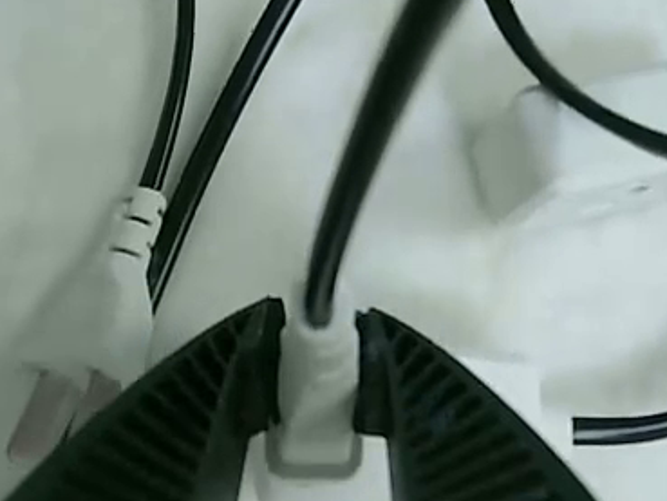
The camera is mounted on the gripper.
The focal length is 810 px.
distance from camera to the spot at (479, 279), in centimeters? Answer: 15.5 cm
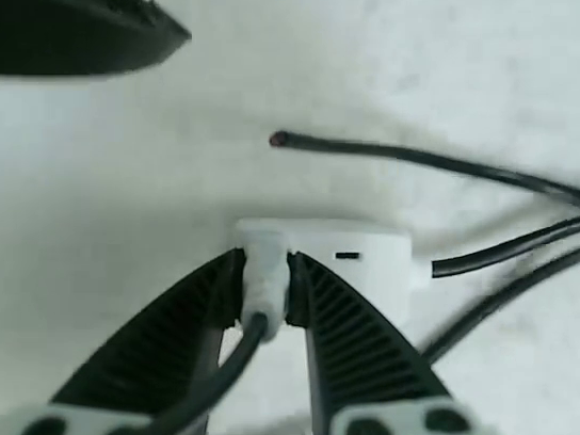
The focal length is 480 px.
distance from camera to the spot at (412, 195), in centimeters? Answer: 14.0 cm
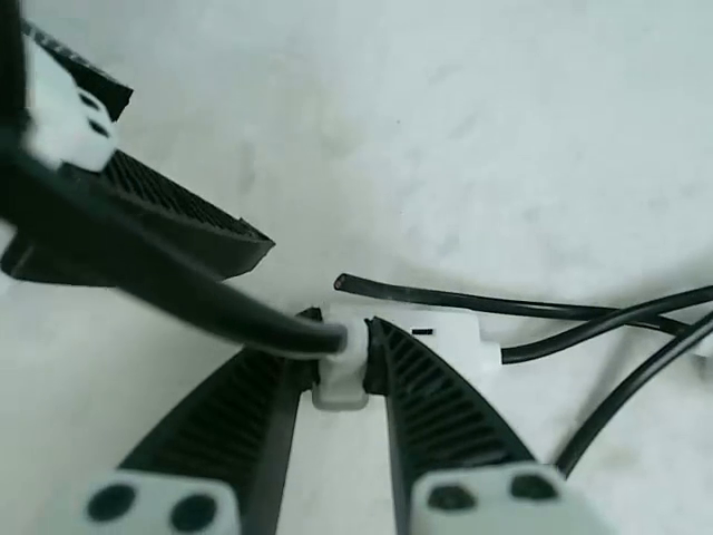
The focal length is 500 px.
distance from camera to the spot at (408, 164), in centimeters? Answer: 18.9 cm
